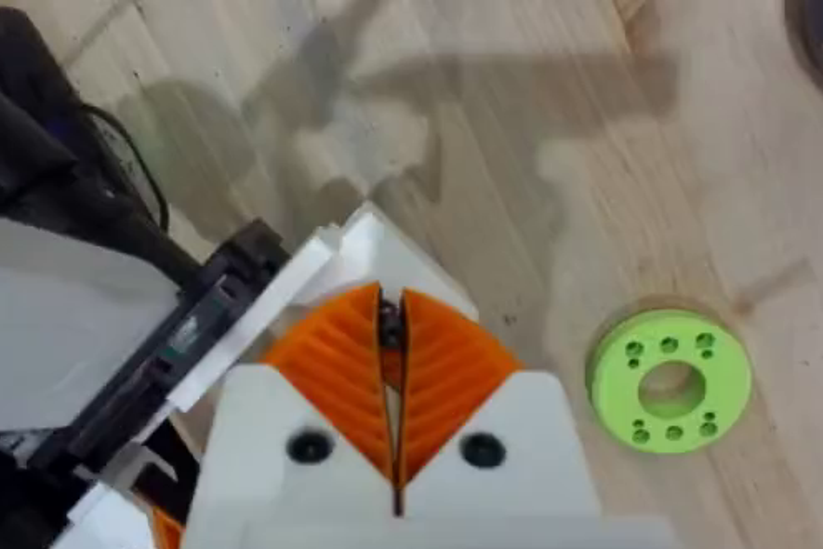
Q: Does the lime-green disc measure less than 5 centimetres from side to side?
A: no
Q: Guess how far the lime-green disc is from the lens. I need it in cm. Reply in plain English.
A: 35.9 centimetres.
